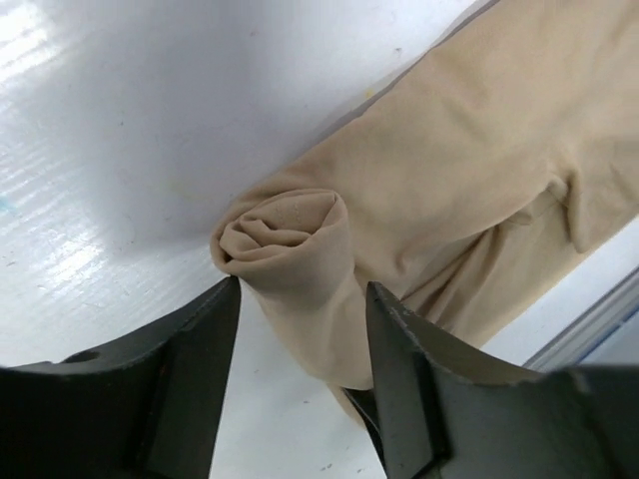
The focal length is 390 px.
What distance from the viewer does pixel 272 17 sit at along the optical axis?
140 millimetres

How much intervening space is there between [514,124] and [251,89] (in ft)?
0.464

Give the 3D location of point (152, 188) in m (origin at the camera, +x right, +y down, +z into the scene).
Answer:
(-0.063, -0.021, 0.148)

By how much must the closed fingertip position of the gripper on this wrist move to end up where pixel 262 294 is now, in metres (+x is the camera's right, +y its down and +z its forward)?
(-0.017, 0.004, 0.011)

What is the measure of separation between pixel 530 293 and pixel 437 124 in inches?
7.01

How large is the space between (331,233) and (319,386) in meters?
0.133

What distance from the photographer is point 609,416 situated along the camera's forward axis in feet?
0.102

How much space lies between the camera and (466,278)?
0.814ft

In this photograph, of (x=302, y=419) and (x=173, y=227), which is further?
(x=302, y=419)

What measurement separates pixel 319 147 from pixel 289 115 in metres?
0.019

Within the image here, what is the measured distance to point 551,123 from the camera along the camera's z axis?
217 millimetres

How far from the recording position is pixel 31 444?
1.89 inches

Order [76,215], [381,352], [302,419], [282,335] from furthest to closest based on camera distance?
[302,419] > [282,335] > [76,215] > [381,352]

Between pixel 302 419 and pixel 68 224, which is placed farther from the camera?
pixel 302 419

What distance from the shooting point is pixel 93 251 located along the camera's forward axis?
0.488 ft

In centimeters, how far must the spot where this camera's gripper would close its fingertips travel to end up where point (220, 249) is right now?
3.8

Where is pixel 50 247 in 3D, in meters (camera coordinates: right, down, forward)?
(-0.098, 0.002, 0.141)

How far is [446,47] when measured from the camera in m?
0.173

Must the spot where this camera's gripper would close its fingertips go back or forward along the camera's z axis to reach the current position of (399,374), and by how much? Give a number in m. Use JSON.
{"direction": "back", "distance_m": 0.058}

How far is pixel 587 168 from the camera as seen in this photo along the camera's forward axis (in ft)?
0.809

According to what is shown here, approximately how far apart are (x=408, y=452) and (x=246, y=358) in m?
0.141

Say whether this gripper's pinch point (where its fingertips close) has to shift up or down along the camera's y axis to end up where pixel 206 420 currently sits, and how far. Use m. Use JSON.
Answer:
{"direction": "down", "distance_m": 0.032}

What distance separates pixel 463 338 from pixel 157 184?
233 mm

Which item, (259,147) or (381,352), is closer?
(381,352)

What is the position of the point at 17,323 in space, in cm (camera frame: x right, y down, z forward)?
(-11.5, 3.1, 14.8)

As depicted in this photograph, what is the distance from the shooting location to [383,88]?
0.566ft

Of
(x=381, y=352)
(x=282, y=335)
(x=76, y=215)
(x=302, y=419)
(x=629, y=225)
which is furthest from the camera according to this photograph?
(x=629, y=225)
